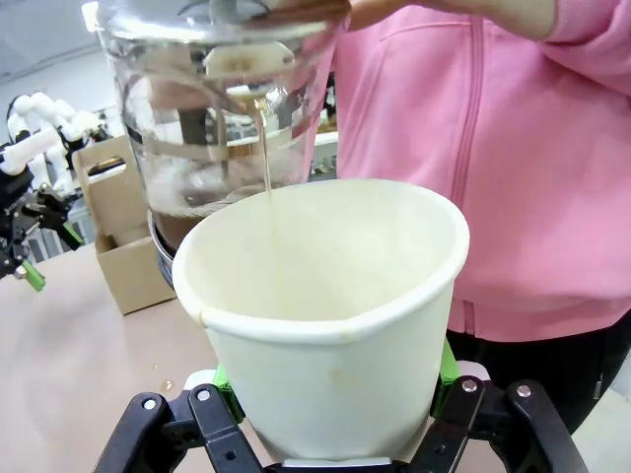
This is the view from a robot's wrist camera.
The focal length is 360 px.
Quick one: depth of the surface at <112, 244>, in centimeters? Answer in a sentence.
From where the picture was taken, the surface at <112, 244> is about 50.5cm away.
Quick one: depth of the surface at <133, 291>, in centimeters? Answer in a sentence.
From where the picture was taken, the surface at <133, 291> is about 42.8cm away.
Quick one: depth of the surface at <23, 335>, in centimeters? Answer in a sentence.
From where the picture was taken, the surface at <23, 335> is about 39.7cm away.
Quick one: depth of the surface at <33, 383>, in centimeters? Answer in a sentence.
From where the picture was taken, the surface at <33, 383> is about 30.5cm away.
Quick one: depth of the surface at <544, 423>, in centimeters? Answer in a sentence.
From where the picture was taken, the surface at <544, 423> is about 7.1cm away.
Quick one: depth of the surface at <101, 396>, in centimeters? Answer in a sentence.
From where the picture was taken, the surface at <101, 396> is about 29.3cm away.
